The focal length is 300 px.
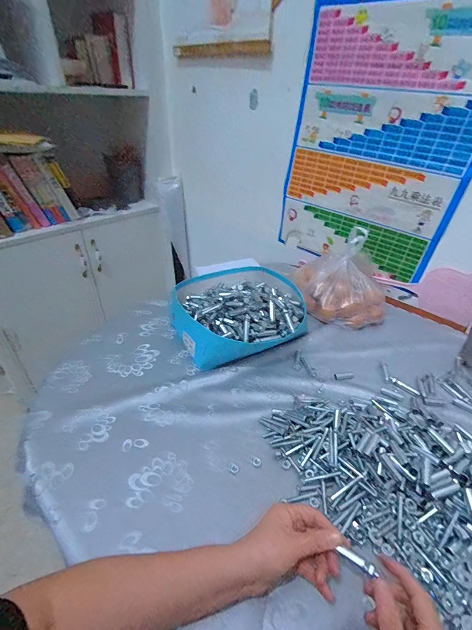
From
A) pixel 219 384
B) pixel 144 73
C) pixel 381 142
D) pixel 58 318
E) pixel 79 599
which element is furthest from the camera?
pixel 58 318

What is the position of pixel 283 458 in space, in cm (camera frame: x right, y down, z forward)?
(7.4, 22.1, 46.1)

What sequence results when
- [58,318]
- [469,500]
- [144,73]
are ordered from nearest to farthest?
[469,500]
[144,73]
[58,318]

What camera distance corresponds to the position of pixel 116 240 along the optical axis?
1.265m

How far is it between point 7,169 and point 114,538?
101.3cm

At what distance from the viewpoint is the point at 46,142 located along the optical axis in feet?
3.080

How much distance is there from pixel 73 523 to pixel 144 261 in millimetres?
1147

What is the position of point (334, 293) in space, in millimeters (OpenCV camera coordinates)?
(241, -52, 732)

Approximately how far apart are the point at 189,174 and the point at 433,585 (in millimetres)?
1373

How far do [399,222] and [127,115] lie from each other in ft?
3.323

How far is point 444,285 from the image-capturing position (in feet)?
2.512

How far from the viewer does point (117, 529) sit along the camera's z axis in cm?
38.4

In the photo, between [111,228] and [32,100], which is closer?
[32,100]

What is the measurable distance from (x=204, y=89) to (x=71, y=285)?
3.002ft

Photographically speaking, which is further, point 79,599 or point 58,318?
point 58,318

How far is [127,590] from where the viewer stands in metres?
0.293

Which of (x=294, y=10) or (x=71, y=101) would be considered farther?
(x=71, y=101)

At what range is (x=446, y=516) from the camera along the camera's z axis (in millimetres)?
384

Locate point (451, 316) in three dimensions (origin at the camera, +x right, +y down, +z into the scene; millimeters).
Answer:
(563, 3, 781)

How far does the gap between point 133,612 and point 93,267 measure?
3.872ft

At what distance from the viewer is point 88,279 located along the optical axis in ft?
4.200

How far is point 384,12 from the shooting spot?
62.4 centimetres

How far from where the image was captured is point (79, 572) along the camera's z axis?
0.978 ft
